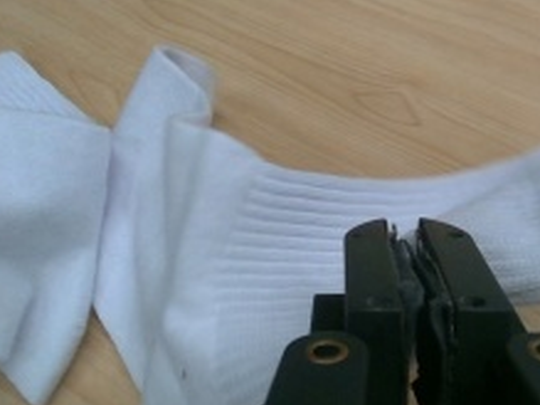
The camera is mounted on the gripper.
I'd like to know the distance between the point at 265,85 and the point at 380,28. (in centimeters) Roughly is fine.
About 6 cm.
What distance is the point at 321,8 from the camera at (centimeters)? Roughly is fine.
About 26 cm.
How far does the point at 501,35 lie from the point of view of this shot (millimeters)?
About 233 mm.
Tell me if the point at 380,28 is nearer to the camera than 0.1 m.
No.
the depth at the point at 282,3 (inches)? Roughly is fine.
About 10 in.
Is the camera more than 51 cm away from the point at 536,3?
No.
